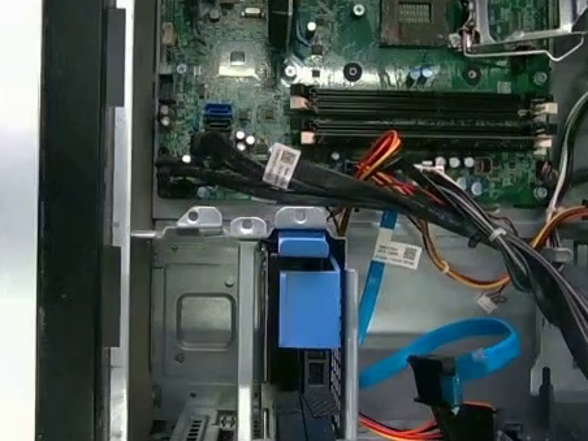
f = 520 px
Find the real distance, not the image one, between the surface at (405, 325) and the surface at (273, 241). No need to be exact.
0.18 meters
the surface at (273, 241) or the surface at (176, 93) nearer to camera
the surface at (273, 241)
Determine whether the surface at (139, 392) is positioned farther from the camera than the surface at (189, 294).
nope
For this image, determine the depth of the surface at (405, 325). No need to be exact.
0.34 meters
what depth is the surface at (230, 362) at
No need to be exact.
0.33 meters
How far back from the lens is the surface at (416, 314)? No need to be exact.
0.34 meters
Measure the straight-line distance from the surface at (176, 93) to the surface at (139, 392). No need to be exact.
0.17 meters
